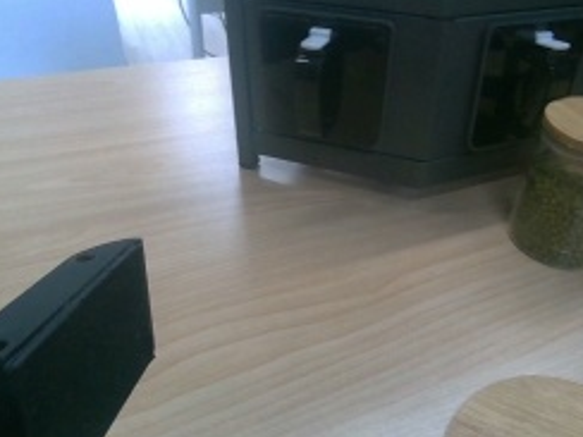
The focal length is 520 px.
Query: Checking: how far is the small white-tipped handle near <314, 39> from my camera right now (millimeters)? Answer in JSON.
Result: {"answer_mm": 299}
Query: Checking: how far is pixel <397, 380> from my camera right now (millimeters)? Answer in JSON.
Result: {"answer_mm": 246}
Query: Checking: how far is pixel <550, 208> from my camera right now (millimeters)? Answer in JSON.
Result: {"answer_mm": 294}
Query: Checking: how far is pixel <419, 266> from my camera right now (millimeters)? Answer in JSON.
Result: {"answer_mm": 309}
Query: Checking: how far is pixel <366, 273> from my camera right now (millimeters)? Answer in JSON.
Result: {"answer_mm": 304}
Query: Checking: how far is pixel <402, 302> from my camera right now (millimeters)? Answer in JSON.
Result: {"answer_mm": 287}
